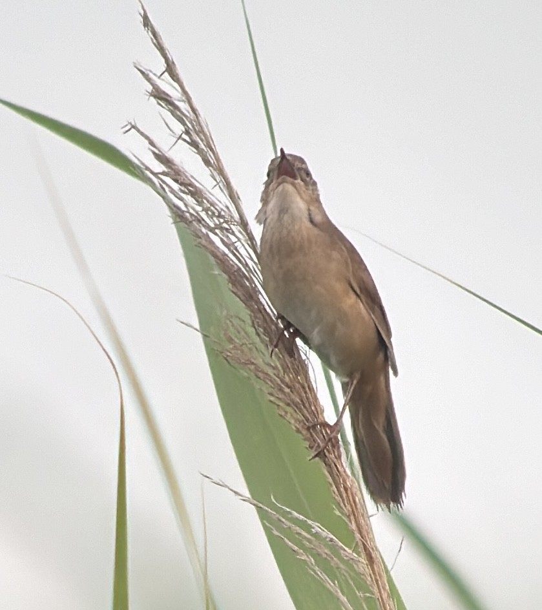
What's your best estimate of how long the brown bird at 333,316 is? Roughly is fine.
Answer:
13 cm
